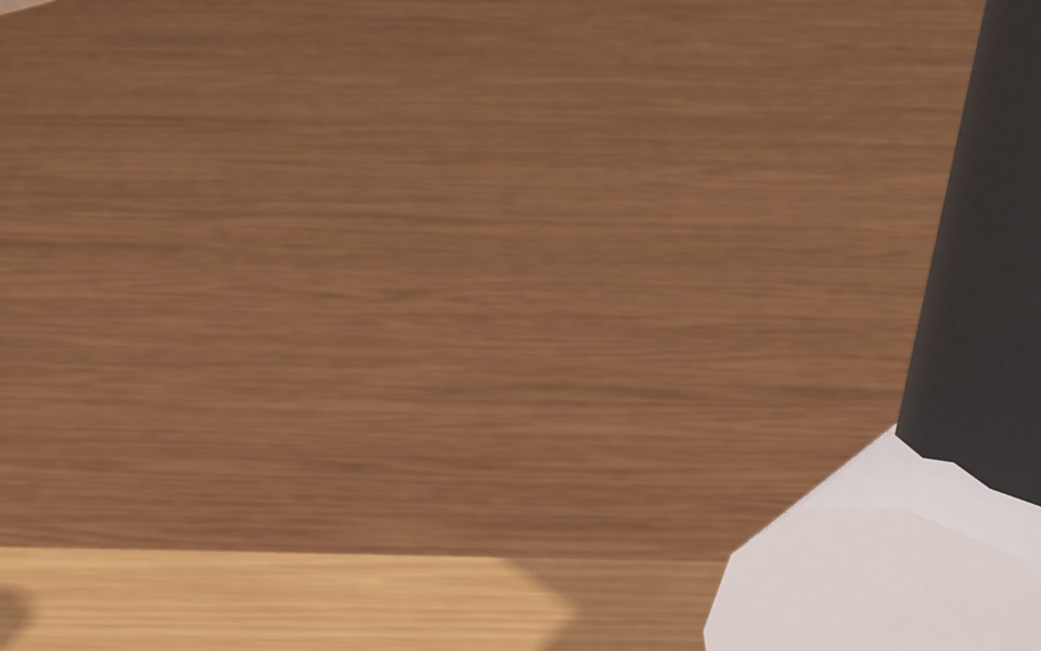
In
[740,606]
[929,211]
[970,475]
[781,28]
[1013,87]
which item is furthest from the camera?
[781,28]

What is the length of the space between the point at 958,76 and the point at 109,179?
4.774 ft

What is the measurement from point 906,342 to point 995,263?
1.861 m

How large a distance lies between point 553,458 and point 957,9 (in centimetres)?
180.0

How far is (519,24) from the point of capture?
3127 millimetres

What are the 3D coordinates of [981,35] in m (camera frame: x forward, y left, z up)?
(0.219, -0.061, 0.039)

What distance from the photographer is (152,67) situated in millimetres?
2906

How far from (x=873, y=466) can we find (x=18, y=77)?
2813 mm

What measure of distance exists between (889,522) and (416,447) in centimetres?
160.7

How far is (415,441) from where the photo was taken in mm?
1831

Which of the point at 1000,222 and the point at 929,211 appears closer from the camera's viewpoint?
the point at 1000,222

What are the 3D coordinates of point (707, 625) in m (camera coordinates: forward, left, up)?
(0.258, -0.029, -0.047)

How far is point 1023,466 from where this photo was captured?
0.223m

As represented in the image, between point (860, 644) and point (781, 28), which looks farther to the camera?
point (781, 28)

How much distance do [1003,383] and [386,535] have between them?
1483 millimetres

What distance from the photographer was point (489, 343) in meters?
2.028

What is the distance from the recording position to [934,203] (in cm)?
240.2

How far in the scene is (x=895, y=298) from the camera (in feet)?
7.012

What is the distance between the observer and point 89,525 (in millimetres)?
1689

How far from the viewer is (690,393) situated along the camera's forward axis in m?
1.924

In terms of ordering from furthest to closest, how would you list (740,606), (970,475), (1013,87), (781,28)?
(781,28)
(740,606)
(970,475)
(1013,87)

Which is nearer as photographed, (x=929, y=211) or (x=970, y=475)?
(x=970, y=475)

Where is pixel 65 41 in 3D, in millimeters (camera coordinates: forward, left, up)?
(3030, 837, 522)
